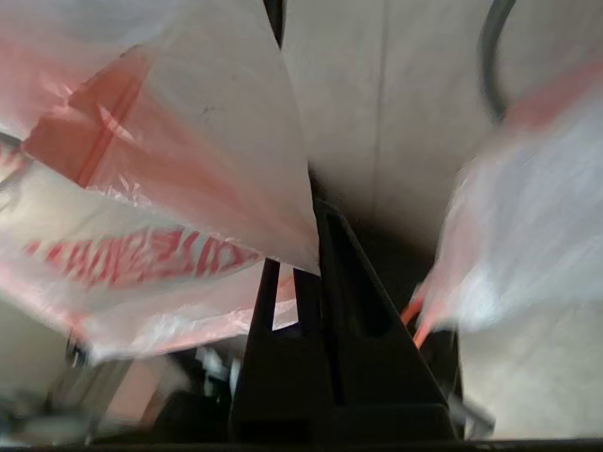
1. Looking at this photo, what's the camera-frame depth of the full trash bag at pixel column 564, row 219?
~0.209 m
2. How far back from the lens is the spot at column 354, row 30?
~0.398 m
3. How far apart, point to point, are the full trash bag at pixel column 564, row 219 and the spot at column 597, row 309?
~0.491 m
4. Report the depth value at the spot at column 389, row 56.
~0.410 m
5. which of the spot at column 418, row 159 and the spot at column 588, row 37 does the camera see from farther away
The spot at column 418, row 159
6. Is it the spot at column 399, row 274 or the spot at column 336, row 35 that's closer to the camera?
The spot at column 336, row 35
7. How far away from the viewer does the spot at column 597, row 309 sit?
~0.589 m
